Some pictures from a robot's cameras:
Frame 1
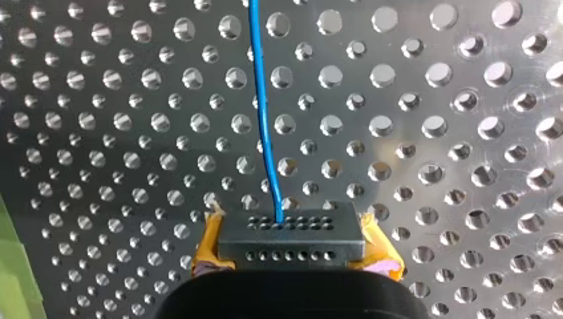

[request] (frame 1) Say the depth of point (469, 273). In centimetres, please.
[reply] 18.0
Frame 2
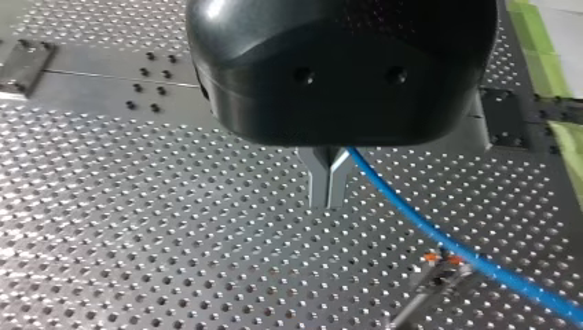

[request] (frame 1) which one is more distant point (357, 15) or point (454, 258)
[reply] point (454, 258)
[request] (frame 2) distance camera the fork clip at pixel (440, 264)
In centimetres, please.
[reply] 26.6
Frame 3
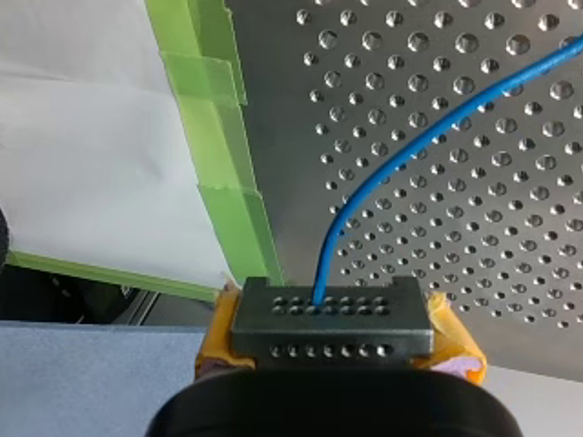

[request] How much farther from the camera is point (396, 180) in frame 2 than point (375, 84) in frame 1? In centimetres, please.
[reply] 32.9
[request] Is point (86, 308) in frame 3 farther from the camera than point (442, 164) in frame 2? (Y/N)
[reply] Y
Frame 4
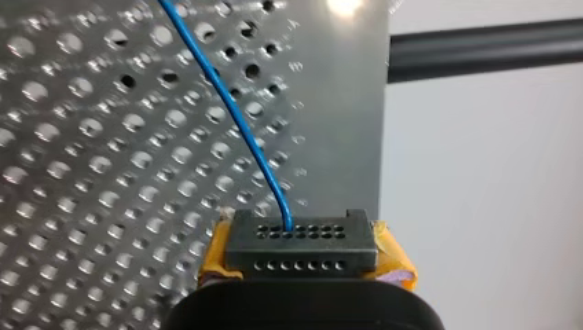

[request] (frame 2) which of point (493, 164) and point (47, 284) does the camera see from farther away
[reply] point (493, 164)
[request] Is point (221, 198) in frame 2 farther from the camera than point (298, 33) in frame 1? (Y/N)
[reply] Y
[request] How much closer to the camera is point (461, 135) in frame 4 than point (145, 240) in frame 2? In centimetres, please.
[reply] 13.7
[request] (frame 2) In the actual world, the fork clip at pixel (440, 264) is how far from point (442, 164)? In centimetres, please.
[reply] 26.0
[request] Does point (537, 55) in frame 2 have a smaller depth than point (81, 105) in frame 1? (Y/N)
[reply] N
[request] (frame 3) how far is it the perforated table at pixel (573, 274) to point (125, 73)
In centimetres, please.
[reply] 27.4
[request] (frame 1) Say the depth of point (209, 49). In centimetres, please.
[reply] 16.7
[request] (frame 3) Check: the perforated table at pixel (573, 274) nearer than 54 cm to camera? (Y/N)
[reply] Y
